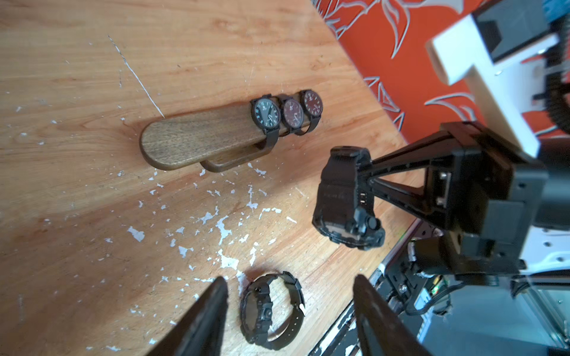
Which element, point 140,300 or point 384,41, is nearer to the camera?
point 140,300

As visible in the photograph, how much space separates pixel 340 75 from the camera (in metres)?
0.559

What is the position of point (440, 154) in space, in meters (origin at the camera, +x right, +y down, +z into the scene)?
(0.111, -0.012, 0.146)

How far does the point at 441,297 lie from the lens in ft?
1.250

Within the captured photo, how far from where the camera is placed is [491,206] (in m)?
0.121

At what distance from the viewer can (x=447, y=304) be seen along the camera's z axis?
1.288ft

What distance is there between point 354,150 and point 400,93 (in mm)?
588

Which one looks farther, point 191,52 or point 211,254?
point 191,52

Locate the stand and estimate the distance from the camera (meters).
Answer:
(202,136), 0.223 meters

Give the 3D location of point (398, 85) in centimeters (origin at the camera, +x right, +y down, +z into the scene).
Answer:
(34.2, -25.3, 61.9)

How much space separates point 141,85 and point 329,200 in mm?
326

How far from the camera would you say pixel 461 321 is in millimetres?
392

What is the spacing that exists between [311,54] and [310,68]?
0.181ft

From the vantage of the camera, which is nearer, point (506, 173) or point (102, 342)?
point (506, 173)

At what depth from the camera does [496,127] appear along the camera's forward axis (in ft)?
0.460

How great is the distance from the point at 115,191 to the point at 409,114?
0.722 m

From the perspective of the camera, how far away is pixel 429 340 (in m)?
0.343

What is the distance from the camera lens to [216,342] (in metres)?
0.081
